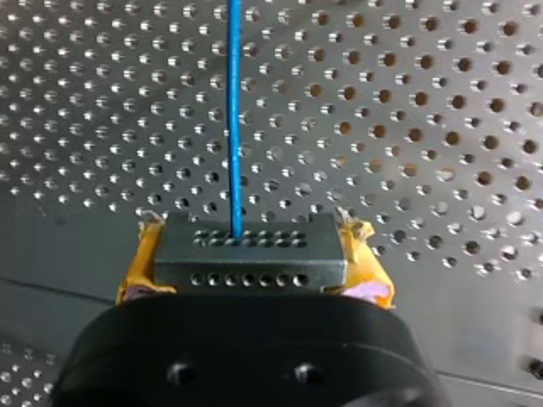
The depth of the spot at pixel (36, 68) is 0.353 meters.
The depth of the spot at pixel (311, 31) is 0.313 meters.
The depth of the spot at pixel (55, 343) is 0.380 meters.
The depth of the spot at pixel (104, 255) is 0.361 meters.
